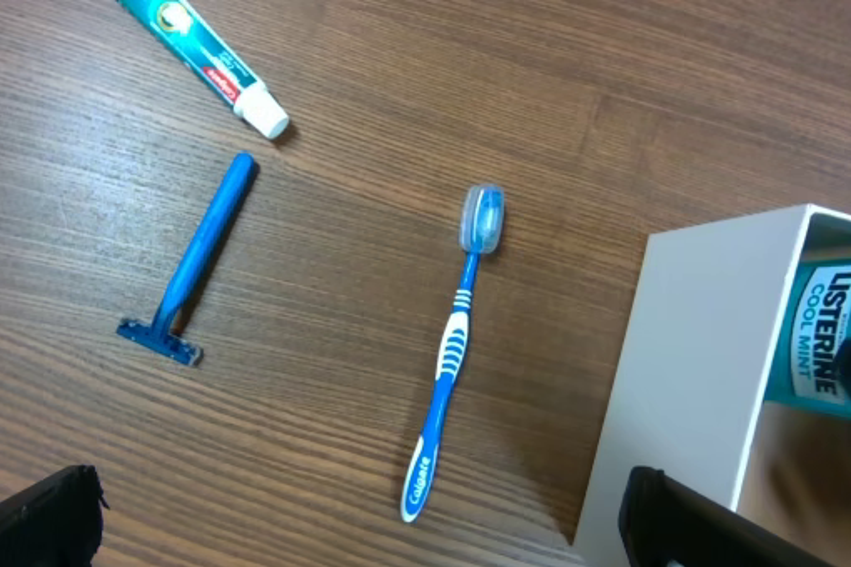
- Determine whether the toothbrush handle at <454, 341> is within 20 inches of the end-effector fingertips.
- yes
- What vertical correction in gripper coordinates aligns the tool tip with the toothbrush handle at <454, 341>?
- 2.8 inches down
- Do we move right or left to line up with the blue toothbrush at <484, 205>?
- right
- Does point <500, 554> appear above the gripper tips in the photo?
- no
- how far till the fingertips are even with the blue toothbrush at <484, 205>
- about 7.9 inches
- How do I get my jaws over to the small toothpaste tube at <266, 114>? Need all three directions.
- 1.9 inches to the left / 1.5 inches up / 8.6 inches forward
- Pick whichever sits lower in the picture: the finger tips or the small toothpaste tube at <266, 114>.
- the finger tips
